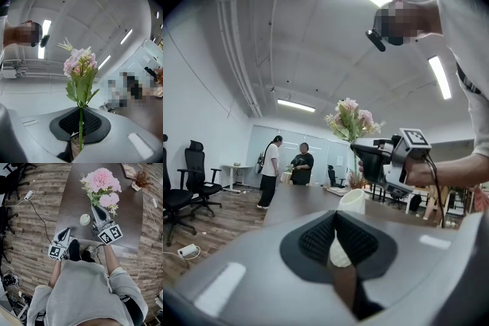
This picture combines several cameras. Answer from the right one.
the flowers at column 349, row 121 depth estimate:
9.9 in
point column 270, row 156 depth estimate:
75.2 in
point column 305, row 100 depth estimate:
134.1 in
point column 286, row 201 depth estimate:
22.9 in
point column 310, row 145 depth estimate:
157.5 in
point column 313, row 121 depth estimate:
161.7 in
